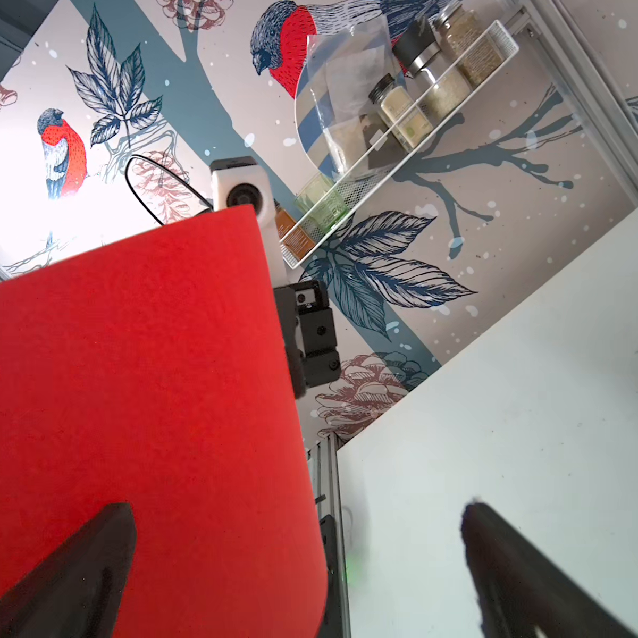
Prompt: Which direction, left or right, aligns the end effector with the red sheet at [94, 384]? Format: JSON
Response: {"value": "left"}

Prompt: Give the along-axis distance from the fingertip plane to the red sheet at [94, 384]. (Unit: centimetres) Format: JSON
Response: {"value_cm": 1}

